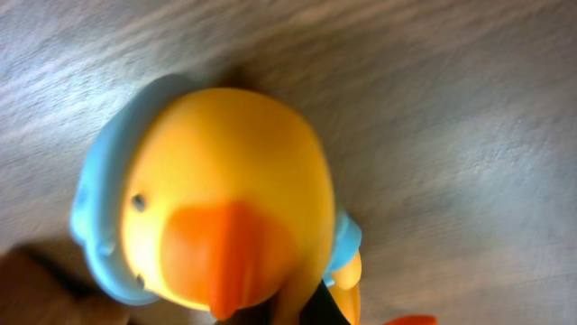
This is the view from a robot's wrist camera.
The range from the camera to the point at (547, 70) is 7.9 centimetres.
The vector from the point at (525, 176) to the duck toy located at (225, 208) has a length of 9.5 centimetres.
The range from the camera to the point at (334, 19) is 7.7 centimetres.
The camera's distance to the duck toy located at (225, 208) comes out to 6.8 centimetres.
A string stretched from the point at (383, 41) to the point at (547, 70) would measure 4.5 centimetres.
